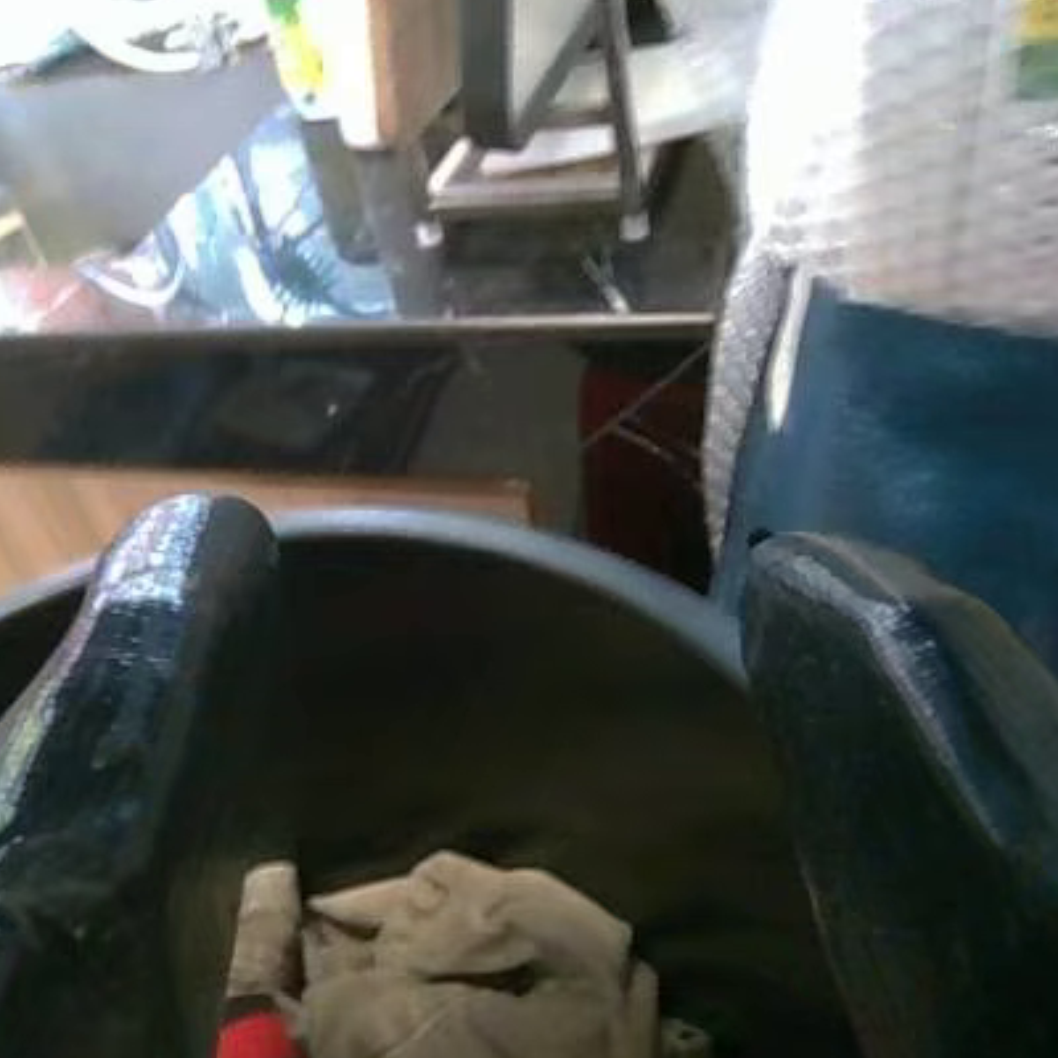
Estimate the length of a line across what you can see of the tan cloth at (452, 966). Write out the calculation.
True span ≈ 10.2 cm
Edges: (305, 966), (644, 966)
Span in pixels = 644 - 305 = 339 px
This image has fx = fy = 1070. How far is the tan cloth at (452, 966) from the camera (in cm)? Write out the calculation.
Distance = focal length * true span / span in pixels = 1070 * 10.2 / 339 = 32.2 cm
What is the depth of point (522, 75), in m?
0.41
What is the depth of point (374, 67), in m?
0.46
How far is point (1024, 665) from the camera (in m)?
0.07
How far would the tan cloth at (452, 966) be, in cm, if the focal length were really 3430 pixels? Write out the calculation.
Distance = focal length * true span / span in pixels = 3430 * 10.2 / 339 = 103.2 cm
